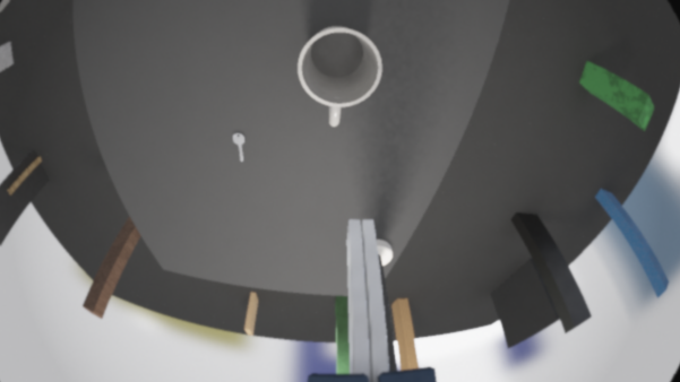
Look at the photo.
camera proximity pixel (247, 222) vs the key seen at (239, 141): The key seen at (239, 141).
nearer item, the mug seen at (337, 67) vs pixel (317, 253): The mug seen at (337, 67).
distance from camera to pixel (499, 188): 145.1 centimeters.
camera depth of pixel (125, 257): 81.3 centimeters.
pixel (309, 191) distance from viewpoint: 40.0 centimeters.
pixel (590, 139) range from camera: 114.8 centimeters.
